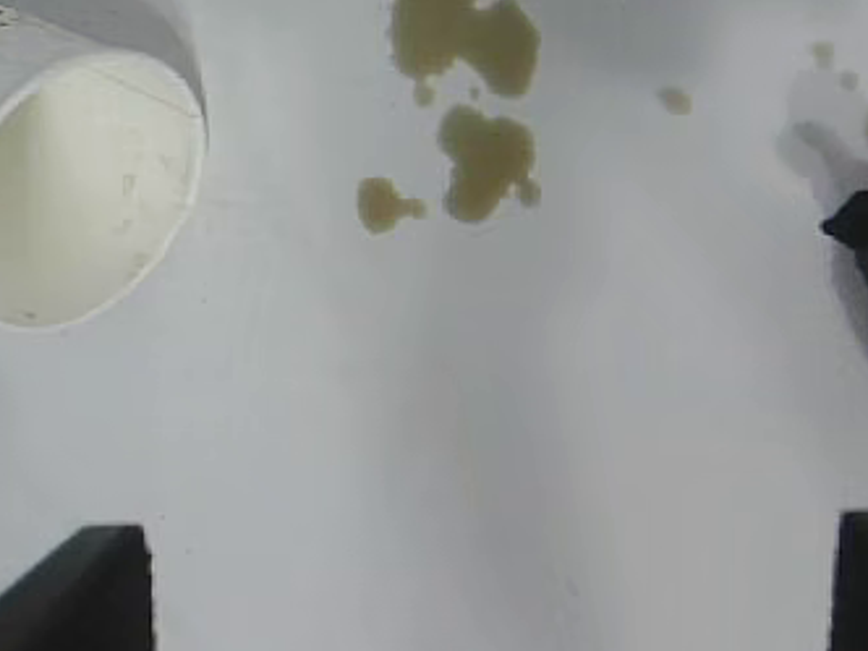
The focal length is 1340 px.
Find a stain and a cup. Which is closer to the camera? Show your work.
Stain: pixel (490, 147), depth ≈ 35.3 cm
Cup: pixel (35, 152), depth ≈ 42.6 cm
Depths: 35.3 < 42.6
Closer: stain
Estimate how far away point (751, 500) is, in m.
0.343
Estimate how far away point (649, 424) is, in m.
0.351
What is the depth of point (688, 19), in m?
0.321
